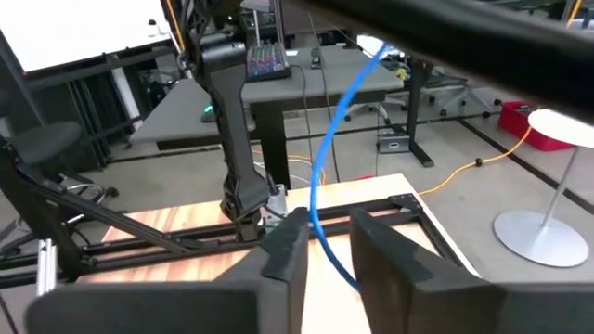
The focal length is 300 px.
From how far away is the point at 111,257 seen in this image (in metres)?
0.633

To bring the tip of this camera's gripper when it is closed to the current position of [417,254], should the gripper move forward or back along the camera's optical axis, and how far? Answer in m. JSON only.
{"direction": "back", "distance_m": 0.040}

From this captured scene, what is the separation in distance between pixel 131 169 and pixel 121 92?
0.758 metres

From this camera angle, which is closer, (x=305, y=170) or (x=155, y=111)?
(x=155, y=111)

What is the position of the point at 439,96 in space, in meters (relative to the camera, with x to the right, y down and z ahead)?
(1.488, -0.774, 3.251)

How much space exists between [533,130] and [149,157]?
3.208 m

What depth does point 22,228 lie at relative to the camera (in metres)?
1.963

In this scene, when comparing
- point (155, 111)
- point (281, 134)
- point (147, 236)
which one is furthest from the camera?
point (155, 111)

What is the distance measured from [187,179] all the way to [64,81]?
1094 mm

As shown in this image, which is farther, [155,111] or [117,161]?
[117,161]

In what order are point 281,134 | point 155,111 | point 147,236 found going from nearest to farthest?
point 147,236 < point 281,134 < point 155,111

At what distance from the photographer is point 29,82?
1940 mm

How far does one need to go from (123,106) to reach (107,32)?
66.3cm

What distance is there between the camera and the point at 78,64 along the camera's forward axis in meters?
2.220

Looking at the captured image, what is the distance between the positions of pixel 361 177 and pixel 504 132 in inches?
55.97

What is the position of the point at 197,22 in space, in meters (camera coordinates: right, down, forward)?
(-0.136, -0.187, 0.383)

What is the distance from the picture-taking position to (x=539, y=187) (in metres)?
1.920

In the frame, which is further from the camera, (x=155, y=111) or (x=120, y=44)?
(x=120, y=44)

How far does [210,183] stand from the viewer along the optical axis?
7.309 feet

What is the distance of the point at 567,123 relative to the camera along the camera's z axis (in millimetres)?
1252

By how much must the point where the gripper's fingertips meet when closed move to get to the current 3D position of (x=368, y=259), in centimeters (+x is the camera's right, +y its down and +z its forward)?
(0.8, 0.7, -2.6)

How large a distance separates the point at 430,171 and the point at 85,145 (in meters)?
2.650

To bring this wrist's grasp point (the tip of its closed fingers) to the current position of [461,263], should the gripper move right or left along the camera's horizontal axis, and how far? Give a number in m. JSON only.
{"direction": "right", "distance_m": 0.275}

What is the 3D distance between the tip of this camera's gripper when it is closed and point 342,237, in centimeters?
54.9

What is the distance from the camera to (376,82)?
2.764 feet

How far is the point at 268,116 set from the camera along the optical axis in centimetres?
84.4

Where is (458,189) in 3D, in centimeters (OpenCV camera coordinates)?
(102.7, 14.4, 197.5)
